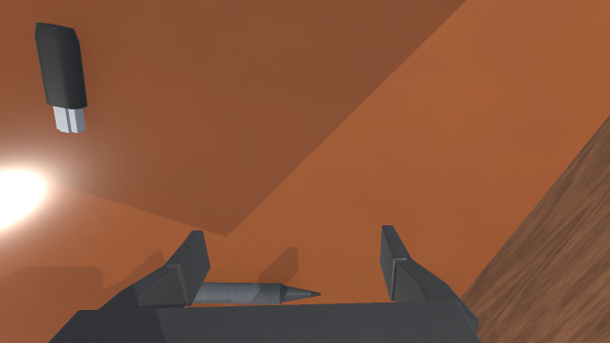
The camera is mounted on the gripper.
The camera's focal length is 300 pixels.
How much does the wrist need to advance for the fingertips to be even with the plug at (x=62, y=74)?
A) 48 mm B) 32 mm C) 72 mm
A) 48 mm
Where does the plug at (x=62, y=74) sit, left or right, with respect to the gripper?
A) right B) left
B) left
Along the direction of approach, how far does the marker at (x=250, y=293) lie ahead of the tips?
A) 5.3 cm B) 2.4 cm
A) 5.3 cm
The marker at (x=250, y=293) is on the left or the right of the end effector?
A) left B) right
A) left
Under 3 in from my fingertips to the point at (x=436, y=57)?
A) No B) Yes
A) No
